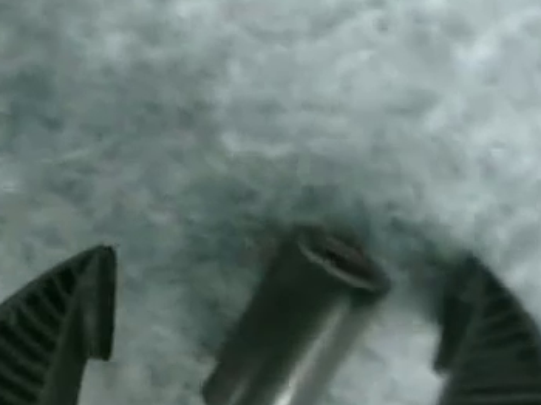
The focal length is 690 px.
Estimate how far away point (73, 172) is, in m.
0.13
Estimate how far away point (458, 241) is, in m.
0.12
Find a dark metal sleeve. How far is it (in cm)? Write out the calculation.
Position in the image: (288, 342)
Opposite edges: (247, 308), (336, 365)
Size in pixels = sqrt((336 - 247)^2 + (365 - 308)^2) = 106 px
True size: about 1.7 cm
Depth = focal length * true size / size in pixels = 690 * 1.7 / 106 = 11.1 cm
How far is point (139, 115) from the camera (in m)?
0.13
